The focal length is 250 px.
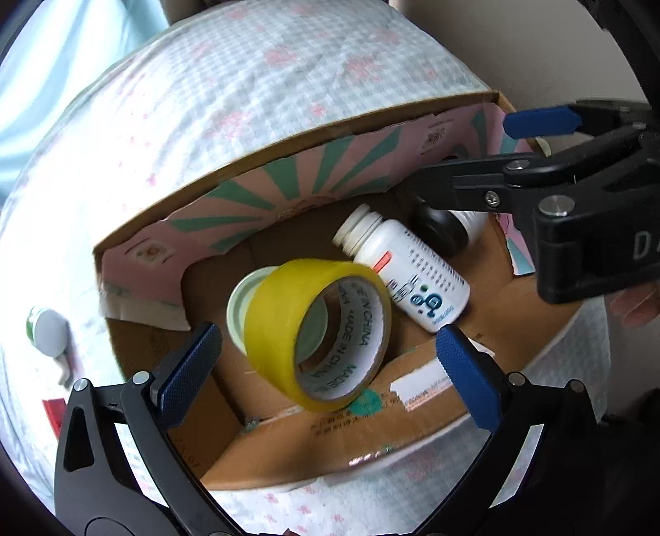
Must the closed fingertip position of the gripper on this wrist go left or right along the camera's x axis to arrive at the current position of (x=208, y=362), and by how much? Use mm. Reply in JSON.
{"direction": "left", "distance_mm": 52}

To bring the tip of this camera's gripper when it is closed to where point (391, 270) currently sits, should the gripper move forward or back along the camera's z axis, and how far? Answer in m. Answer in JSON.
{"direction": "forward", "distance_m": 0.034}

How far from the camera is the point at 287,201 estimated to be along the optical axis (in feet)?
0.58

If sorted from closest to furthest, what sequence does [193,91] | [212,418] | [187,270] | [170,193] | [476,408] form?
[476,408], [170,193], [212,418], [187,270], [193,91]

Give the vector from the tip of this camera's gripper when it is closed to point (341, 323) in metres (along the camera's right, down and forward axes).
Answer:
(0.010, 0.019, 0.059)

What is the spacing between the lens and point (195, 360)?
8.3 centimetres

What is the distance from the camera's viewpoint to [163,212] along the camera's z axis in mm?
123

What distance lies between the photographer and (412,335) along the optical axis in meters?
0.19

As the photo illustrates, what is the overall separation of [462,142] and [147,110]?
15.33 inches

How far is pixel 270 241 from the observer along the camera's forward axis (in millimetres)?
208

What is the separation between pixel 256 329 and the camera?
0.13m

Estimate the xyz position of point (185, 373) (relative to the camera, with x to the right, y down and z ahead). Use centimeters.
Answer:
(-5.3, 4.4, 7.4)

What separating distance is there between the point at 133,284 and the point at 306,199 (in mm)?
144

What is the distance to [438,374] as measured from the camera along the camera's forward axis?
0.448 feet

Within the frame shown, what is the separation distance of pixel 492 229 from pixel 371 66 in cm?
23.8

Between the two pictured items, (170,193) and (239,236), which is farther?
(239,236)

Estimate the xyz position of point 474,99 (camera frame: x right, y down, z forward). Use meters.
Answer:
(0.102, -0.108, 0.133)

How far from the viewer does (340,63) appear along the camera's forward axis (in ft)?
0.82

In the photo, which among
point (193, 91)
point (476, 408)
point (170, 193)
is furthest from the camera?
point (193, 91)

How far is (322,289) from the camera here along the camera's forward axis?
127 millimetres

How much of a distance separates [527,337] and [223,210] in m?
0.21

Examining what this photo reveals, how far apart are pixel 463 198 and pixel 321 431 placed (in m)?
0.15

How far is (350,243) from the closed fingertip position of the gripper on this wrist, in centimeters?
6.3

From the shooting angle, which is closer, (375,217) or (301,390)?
(301,390)

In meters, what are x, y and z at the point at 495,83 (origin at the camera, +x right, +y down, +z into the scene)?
(0.358, -0.366, 0.368)

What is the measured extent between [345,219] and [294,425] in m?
0.17
